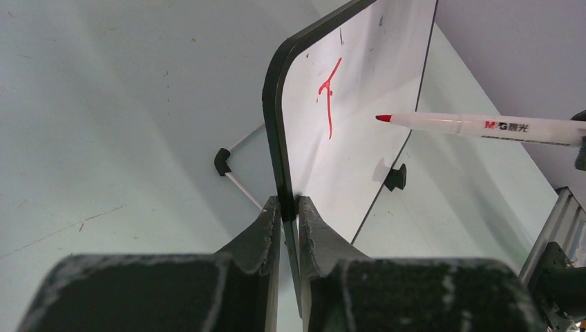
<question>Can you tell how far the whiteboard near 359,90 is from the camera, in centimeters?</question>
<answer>Somewhere near 18.5 centimeters.</answer>
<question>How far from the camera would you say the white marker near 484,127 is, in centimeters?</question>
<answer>About 12.2 centimeters from the camera.</answer>
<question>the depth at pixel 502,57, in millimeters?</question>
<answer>About 631 millimeters.</answer>
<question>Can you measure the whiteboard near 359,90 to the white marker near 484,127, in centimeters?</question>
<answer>It's about 8.0 centimeters.</answer>
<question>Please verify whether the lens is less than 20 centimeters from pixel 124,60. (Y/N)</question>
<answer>N</answer>
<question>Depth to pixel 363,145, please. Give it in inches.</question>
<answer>The camera is 9.0 inches from pixel 363,145.</answer>
